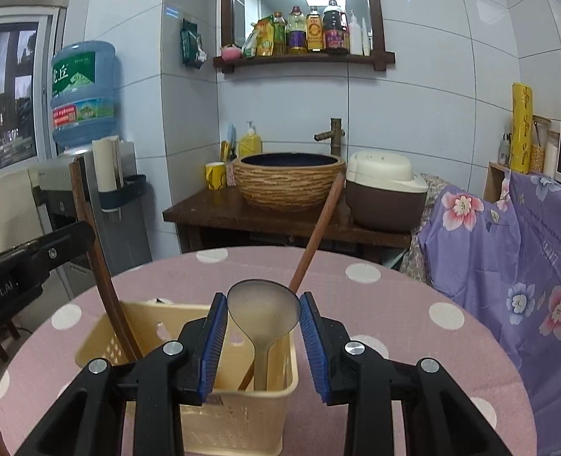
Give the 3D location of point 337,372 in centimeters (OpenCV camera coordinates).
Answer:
(1.8, 4.4, 6.8)

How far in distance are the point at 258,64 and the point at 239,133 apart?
33.9 cm

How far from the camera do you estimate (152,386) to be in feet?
0.177

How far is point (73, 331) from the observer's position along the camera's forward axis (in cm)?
29.5

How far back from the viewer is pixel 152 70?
0.685 metres

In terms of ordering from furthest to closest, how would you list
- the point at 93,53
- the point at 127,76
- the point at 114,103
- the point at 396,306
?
the point at 114,103, the point at 127,76, the point at 93,53, the point at 396,306

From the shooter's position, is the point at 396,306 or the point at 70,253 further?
the point at 396,306

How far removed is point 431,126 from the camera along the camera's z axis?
892 millimetres

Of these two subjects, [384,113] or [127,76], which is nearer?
[127,76]

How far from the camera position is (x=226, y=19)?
2.884 ft

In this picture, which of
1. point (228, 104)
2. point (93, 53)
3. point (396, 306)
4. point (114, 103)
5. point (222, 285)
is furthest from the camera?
point (228, 104)

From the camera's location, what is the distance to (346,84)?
3.026 ft

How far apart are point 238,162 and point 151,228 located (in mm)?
466

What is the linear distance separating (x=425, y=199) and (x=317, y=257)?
1.124 ft

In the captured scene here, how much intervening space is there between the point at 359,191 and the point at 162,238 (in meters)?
0.759

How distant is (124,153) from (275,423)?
0.953 metres

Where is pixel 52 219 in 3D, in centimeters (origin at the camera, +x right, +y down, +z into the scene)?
(-88.6, -4.0, 71.3)

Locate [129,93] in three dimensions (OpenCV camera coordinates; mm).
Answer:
(-545, -505, 735)

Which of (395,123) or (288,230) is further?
(395,123)

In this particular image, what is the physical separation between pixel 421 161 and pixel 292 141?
57.4cm

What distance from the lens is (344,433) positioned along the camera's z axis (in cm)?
19.9

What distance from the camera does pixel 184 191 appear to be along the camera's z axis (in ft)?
3.086

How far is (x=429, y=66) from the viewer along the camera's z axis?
0.787 metres
